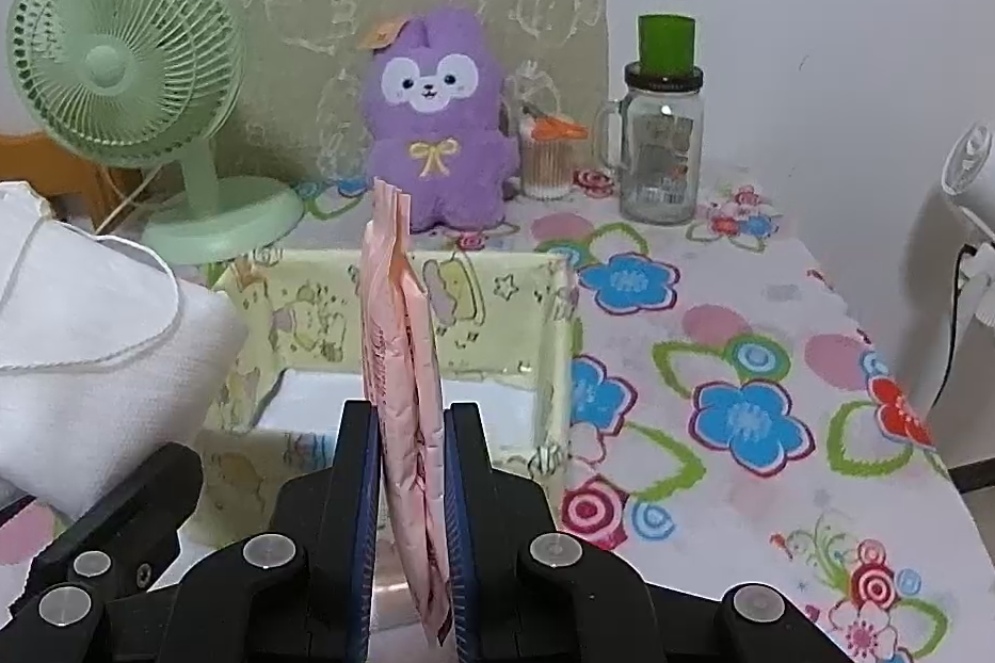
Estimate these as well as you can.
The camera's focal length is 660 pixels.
Prompt: Check whether the width of the purple plush toy at [433, 86] is under 5 centimeters. Write 1 for yes and 0 for no.
Response: 0

Prompt: How far from the camera would you say the purple plush toy at [433, 86] is?
Response: roughly 58.8 centimeters

Prompt: Out of the pink packet at [398, 346] and the yellow cartoon-print fabric bin at [498, 308], which is closer in?
Response: the pink packet

